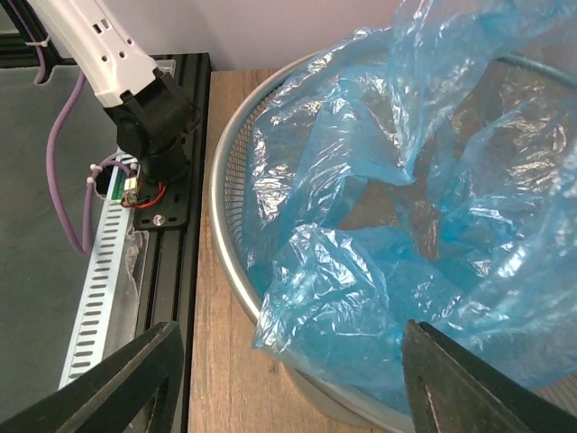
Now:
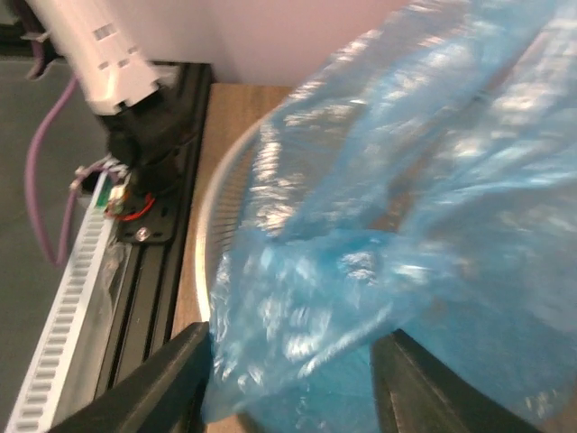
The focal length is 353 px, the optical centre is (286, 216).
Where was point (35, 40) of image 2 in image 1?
[39, 44]
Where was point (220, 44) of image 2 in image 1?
[215, 32]
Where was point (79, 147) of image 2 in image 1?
[91, 144]
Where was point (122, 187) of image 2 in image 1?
[135, 177]
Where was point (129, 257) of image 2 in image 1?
[148, 243]
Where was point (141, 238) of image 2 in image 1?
[158, 223]
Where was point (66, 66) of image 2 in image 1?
[70, 67]
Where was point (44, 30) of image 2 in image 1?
[46, 33]
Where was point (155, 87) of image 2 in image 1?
[156, 75]
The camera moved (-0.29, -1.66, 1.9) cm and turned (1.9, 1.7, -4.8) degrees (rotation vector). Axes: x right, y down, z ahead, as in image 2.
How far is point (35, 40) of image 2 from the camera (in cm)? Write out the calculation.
Same point in image 1: (39, 44)
Lens distortion: small
With the camera's turn undone = (39, 44) rotated by (-1.9, -1.7, 4.8) degrees = (42, 34)
Parallax in x = 42 − 35 = 7 px, too small to triangulate
Depth ≈ 60.2 cm
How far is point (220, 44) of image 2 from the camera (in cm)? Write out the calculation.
Same point in image 1: (215, 32)
Lens distortion: small
With the camera's turn undone = (215, 32) rotated by (-1.9, -1.7, 4.8) degrees = (220, 40)
Parallax in y = 40 − 44 = -4 px, too small to triangulate
Depth ≈ 63.6 cm
